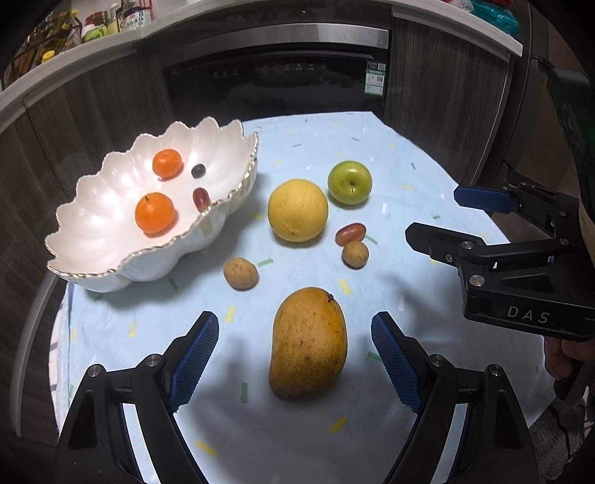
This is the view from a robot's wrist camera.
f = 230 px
Query: If the white scalloped bowl at (100, 249) were nudged away from the picture's centre line, which way would it travel, left or right?
[A] right [B] left
Result: [B]
Query: Which one would leave more free room on a small plate if set down on it, the green apple or the small brown round fruit at (356, 254)?
[A] the green apple [B] the small brown round fruit
Result: [B]
Query: Which would need the smaller protective sleeve, the small brown round fruit at (356, 254) or the green apple?
[A] the green apple [B] the small brown round fruit
Result: [B]
Query: Suppose the white scalloped bowl at (100, 249) gets nudged to the right in the picture; would it end up more centred?
[A] yes [B] no
Result: [A]
